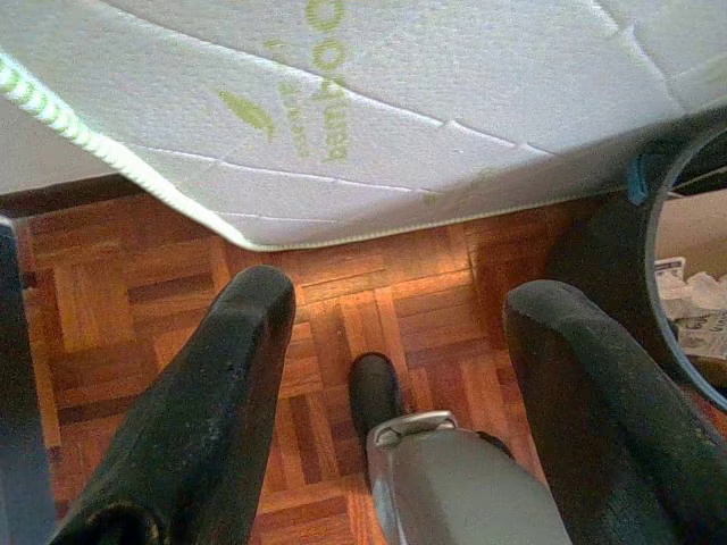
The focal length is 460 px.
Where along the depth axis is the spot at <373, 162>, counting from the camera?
Looks like 0.328 metres.
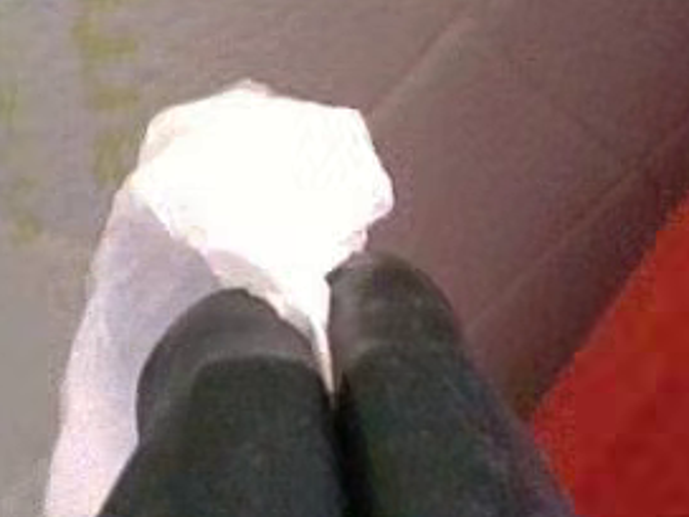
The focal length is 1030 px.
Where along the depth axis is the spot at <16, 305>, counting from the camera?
Looks like 0.239 metres.
